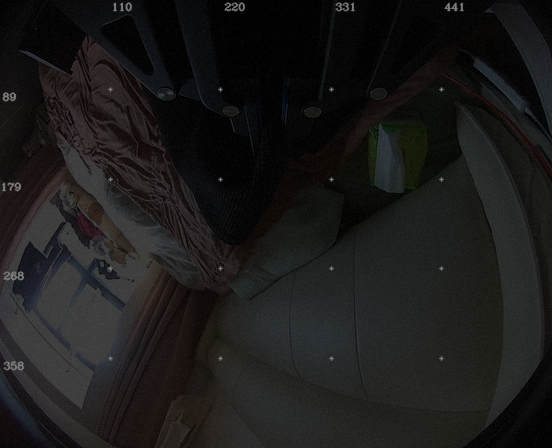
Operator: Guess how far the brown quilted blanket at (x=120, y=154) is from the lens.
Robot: The brown quilted blanket at (x=120, y=154) is at a depth of 63.9 cm.
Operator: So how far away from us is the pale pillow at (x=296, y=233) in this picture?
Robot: Measured from the camera, the pale pillow at (x=296, y=233) is 43.7 cm away.
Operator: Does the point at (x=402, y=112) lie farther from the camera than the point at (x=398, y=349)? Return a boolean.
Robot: true
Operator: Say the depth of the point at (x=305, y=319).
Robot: The distance between the lens and the point at (x=305, y=319) is 39.9 cm.
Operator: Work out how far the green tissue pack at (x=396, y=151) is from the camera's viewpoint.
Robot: The distance between the lens and the green tissue pack at (x=396, y=151) is 24.8 cm.
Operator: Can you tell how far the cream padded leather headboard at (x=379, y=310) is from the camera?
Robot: The cream padded leather headboard at (x=379, y=310) appears at a camera distance of 24.9 cm.
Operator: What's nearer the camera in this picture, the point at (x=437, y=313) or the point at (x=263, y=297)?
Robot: Between the point at (x=437, y=313) and the point at (x=263, y=297), the one closer to the camera is the point at (x=437, y=313).
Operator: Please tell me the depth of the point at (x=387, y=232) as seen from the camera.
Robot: The camera sees the point at (x=387, y=232) at a depth of 31.6 cm.
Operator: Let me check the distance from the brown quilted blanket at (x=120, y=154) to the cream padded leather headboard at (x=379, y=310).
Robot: Straight-line distance, the brown quilted blanket at (x=120, y=154) to the cream padded leather headboard at (x=379, y=310): 90.9 cm.
